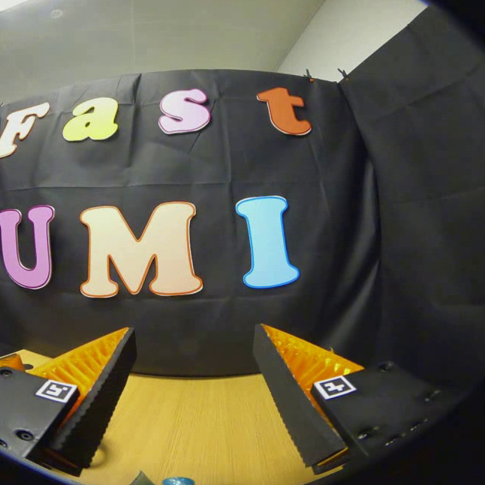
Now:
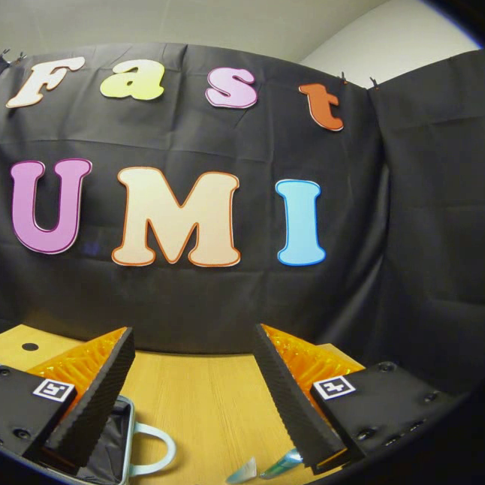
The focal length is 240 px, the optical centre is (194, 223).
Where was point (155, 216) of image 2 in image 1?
[115, 252]
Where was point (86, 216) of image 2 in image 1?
[59, 255]
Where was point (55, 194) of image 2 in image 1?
[31, 237]
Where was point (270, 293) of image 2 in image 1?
[239, 318]
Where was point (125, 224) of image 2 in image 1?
[89, 260]
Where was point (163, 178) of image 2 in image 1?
[120, 215]
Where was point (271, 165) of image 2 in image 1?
[230, 185]
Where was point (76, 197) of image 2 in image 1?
[46, 240]
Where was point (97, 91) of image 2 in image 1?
[60, 136]
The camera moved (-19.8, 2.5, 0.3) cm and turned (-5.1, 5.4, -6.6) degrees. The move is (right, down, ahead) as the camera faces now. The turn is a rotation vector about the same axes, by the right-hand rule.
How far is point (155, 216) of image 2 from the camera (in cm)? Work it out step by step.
In image 1: (115, 252)
Lens distortion: too large to triangulate
Depth by eye ≈ 67.6 cm
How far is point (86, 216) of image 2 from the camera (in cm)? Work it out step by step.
In image 1: (59, 255)
Lens distortion: too large to triangulate
Depth by eye ≈ 64.1 cm
